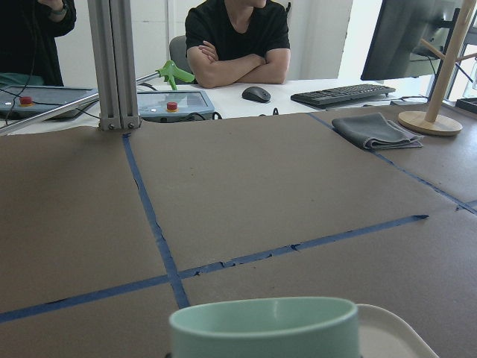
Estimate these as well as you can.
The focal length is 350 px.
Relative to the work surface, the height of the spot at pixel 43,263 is 0 mm.
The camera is 233 mm above the work surface.
